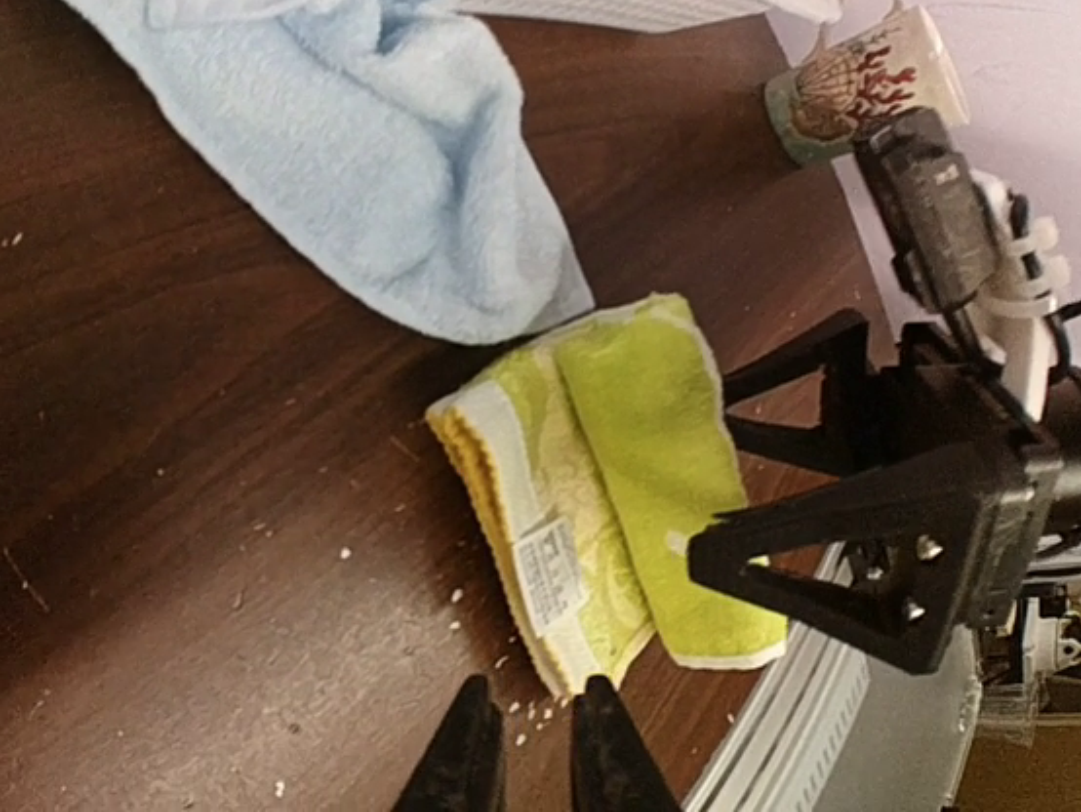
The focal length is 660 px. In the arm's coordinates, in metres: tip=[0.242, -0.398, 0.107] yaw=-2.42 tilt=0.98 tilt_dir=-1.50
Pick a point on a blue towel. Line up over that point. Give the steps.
Blue towel: at (262, 0)
Where the gripper would land: (299, 632)
Gap right in the picture ≈ -0.050 m
Gap up in the picture ≈ 0.167 m
Picture right, in the arm's axes = (cos(yaw), sin(yaw)) = (cos(-2.42), sin(-2.42)) = (-0.751, -0.661)
Picture up, in the arm's axes = (-sin(yaw), cos(yaw)) = (0.661, -0.751)
Move = gap right * picture right + gap up * picture up = -0.050 * (-0.751, -0.661) + 0.167 * (0.661, -0.751) = (0.148, -0.092) m
Target = tip + move = (0.242, -0.398) + (0.148, -0.092) = (0.390, -0.490) m
Distance to move = sqrt(0.148^2 + (-0.092)^2) = 0.174 m
Lined up before the move (within 0.02 m)? 0.174 >= 0.02, so no
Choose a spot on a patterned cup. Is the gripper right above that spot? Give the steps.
Patterned cup: at (890, 69)
Where the gripper would land: (299, 632)
Gap right in the picture ≈ 0.302 m
Gap up in the picture ≈ 0.322 m
Picture right, in the arm's axes = (cos(yaw), sin(yaw)) = (cos(-2.42), sin(-2.42)) = (-0.751, -0.661)
Picture up, in the arm's axes = (-sin(yaw), cos(yaw)) = (0.661, -0.751)
Move = gap right * picture right + gap up * picture up = 0.302 * (-0.751, -0.661) + 0.322 * (0.661, -0.751) = (-0.014, -0.441) m
Target = tip + move = (0.242, -0.398) + (-0.014, -0.441) = (0.228, -0.839) m
Distance to move = sqrt((-0.014)^2 + (-0.441)^2) = 0.441 m
Lined up (within 0.02 m)? 0.441 >= 0.02, so no
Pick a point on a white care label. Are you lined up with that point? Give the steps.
White care label: at (547, 567)
Where the gripper would land: (299, 632)
Gap right in the picture ≈ 0.067 m
Gap up in the picture ≈ 0.021 m
Picture right, in the arm's axes = (cos(yaw), sin(yaw)) = (cos(-2.42), sin(-2.42)) = (-0.751, -0.661)
Picture up, in the arm's axes = (-sin(yaw), cos(yaw)) = (0.661, -0.751)
Move = gap right * picture right + gap up * picture up = 0.067 * (-0.751, -0.661) + 0.021 * (0.661, -0.751) = (-0.036, -0.060) m
Target = tip + move = (0.242, -0.398) + (-0.036, -0.060) = (0.206, -0.458) m
Distance to move = sqrt((-0.036)^2 + (-0.060)^2) = 0.070 m
Lined up (within 0.02 m)? 0.070 >= 0.02, so no
